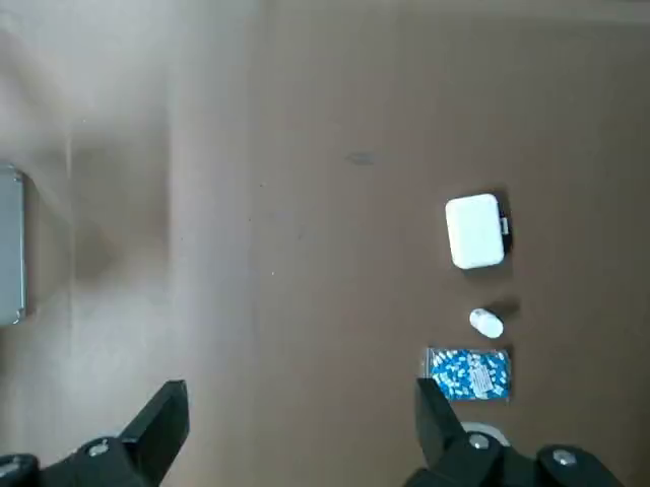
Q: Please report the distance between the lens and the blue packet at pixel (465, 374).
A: 63.7 cm.
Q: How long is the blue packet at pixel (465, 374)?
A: 13.8 cm.
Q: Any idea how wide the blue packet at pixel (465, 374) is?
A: 8.2 cm.
